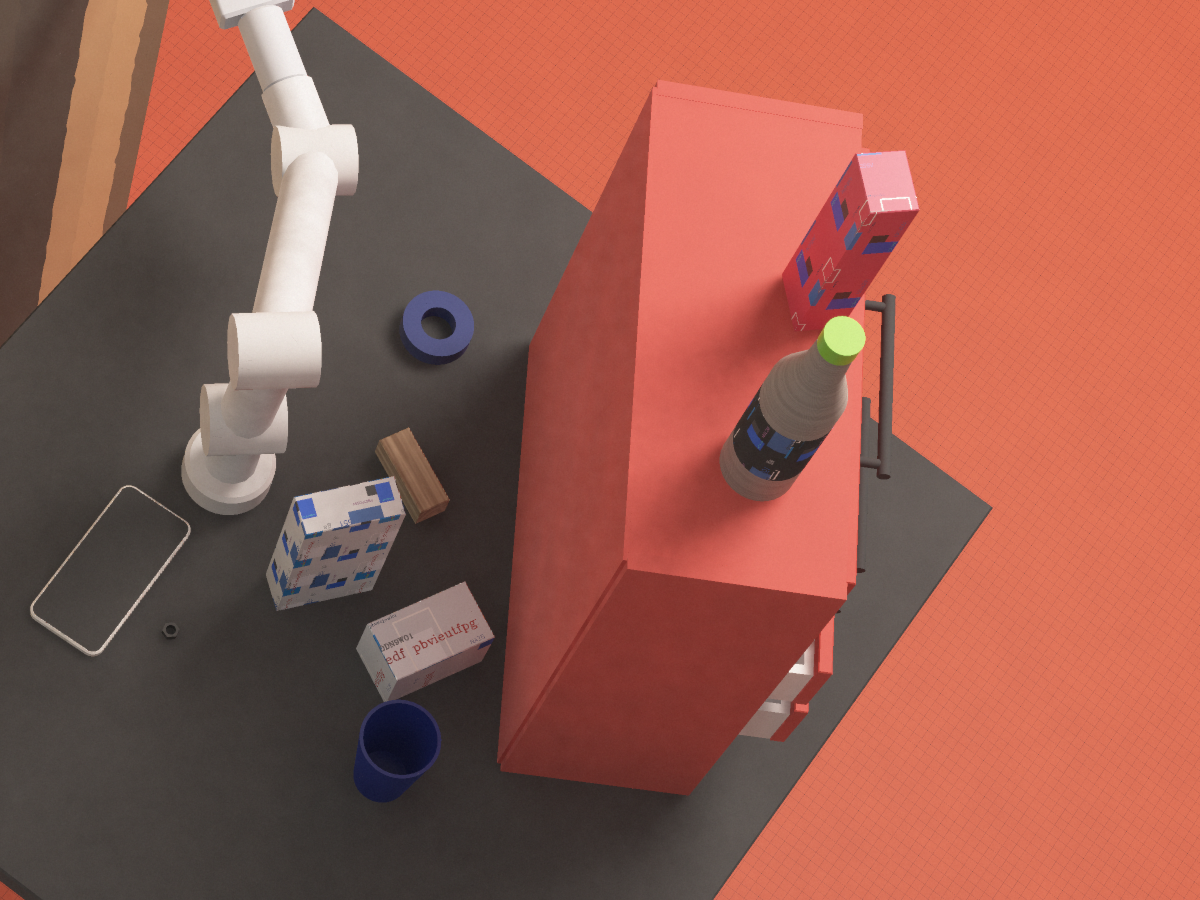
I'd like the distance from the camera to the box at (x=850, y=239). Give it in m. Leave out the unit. 2.49
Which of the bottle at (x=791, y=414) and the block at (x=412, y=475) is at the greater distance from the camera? block
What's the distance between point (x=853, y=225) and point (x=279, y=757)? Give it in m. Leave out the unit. 0.76
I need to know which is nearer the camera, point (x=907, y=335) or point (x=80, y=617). point (x=80, y=617)
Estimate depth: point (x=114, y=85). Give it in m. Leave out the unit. 3.41
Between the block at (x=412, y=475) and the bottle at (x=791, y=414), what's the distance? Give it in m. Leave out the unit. 0.66
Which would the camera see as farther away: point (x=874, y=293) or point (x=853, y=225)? point (x=874, y=293)
